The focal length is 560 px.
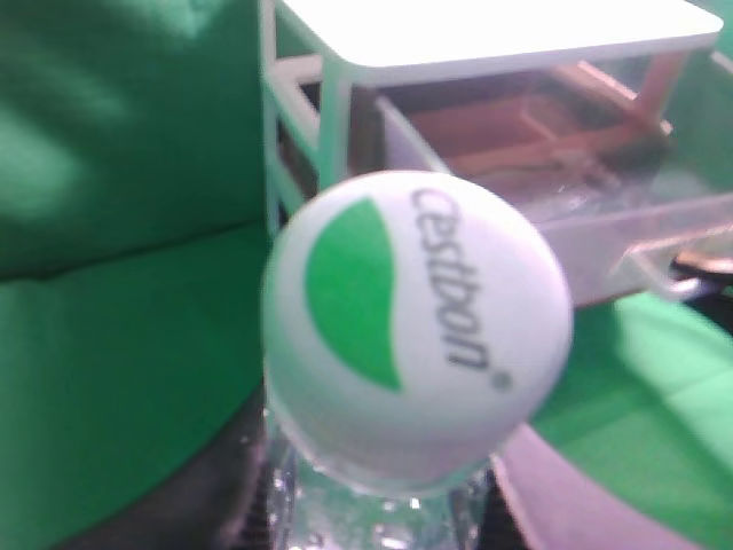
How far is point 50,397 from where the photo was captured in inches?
19.61

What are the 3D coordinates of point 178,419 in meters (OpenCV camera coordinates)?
(-0.163, 0.141, 0.490)

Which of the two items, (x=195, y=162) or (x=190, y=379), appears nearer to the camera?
(x=190, y=379)

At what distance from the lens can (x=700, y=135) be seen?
0.508m

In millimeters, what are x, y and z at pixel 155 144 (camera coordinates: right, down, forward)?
(-215, -113, 577)

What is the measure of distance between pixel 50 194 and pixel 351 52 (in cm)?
36.1

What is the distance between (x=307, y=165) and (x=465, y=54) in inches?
6.64

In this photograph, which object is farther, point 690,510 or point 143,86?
point 143,86

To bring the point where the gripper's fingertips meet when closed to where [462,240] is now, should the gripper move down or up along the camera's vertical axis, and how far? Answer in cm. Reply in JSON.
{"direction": "up", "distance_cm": 3.4}

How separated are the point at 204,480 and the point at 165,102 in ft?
1.775

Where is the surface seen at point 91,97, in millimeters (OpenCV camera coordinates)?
(-253, -146, 523)

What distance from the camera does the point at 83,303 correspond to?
1.919ft

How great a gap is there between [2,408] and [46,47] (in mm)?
310

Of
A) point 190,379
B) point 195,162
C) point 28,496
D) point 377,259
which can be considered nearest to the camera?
point 377,259

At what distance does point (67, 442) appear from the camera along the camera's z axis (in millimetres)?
467

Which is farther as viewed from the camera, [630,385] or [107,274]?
[107,274]

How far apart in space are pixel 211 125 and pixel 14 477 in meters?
0.361

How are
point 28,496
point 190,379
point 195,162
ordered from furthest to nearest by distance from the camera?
point 195,162
point 190,379
point 28,496

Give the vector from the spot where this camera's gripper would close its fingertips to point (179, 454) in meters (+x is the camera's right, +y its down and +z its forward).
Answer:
(-0.156, 0.131, 0.346)

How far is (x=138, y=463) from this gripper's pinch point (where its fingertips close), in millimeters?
408

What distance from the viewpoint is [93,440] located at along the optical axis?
0.470 meters

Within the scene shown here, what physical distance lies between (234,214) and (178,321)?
0.156 m

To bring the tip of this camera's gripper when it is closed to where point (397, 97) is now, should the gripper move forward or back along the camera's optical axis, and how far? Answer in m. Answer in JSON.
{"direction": "forward", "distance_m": 0.299}

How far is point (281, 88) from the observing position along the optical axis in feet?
1.707

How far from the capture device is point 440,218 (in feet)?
0.225

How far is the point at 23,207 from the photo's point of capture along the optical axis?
21.84 inches

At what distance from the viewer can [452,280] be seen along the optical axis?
63 millimetres
